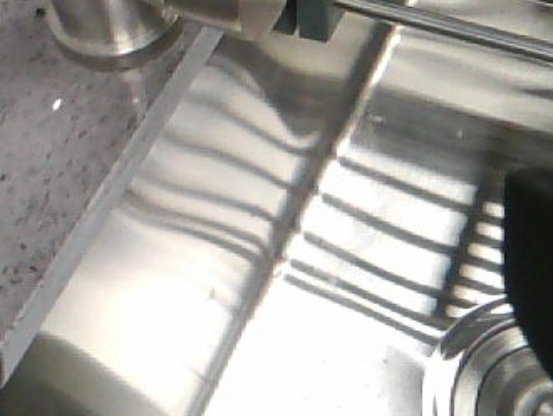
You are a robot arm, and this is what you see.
Is the camera more than 30 centimeters away from the spot at pixel (x=384, y=228)? Yes.
How much distance separates the camera from the spot at pixel (x=106, y=128)? I need it in centimeters. Roughly is fine. It's roughly 29 centimeters from the lens.
How far apart, point to point, are the spot at pixel (x=123, y=141) and the spot at pixel (x=443, y=146)? I need it in centimeters. Roughly is fine. About 25 centimeters.
What's the camera depth reading for the spot at pixel (x=123, y=141)? I need it in centimeters. Roughly is fine. About 29 centimeters from the camera.
Give the depth of the spot at pixel (x=307, y=406) relative to the camera. I need it in centimeters. Roughly is fine. Estimated at 42 centimeters.
